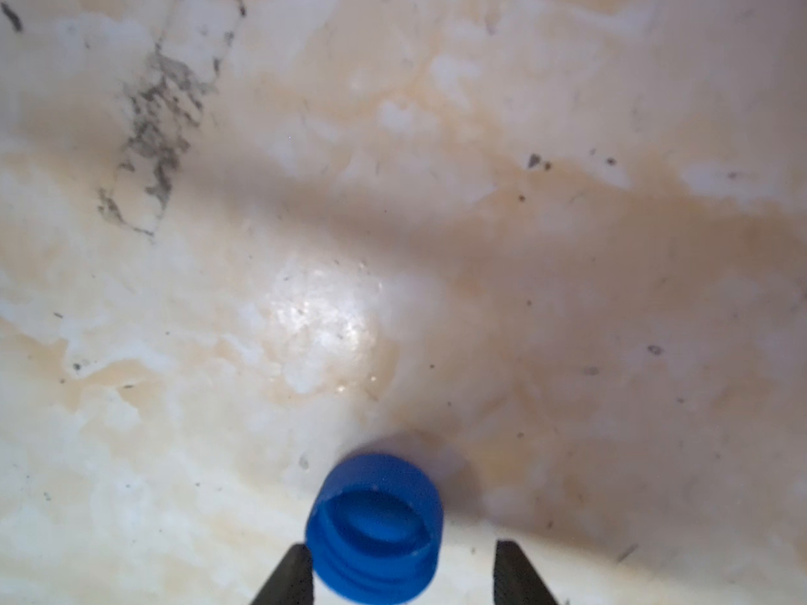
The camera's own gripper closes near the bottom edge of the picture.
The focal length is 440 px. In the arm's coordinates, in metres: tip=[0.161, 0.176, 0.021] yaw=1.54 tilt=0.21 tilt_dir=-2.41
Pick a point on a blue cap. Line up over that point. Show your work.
Blue cap: at (376, 516)
Going straight down, the gripper lands at: (412, 543)
Offset right in the picture ≈ -0.009 m
Offset up in the picture ≈ 0.004 m
Picture right, in the arm's axes = (cos(yaw), sin(yaw)) = (cos(1.54), sin(1.54)) = (0.031, 1.000)
Picture up, in the arm's axes = (-sin(yaw), cos(yaw)) = (-1.000, 0.031)
Move = offset right × picture right + offset up × picture up = -0.009 × (0.031, 1.000) + 0.004 × (-1.000, 0.031) = (-0.004, -0.009) m
New position = tip + move = (0.161, 0.176) + (-0.004, -0.009) = (0.157, 0.167) m
Distance to move = √((-0.004)² + (-0.009)²) = 0.010 m
Lined up to begin with (within 0.02 m)? 0.010 < 0.02, so yes
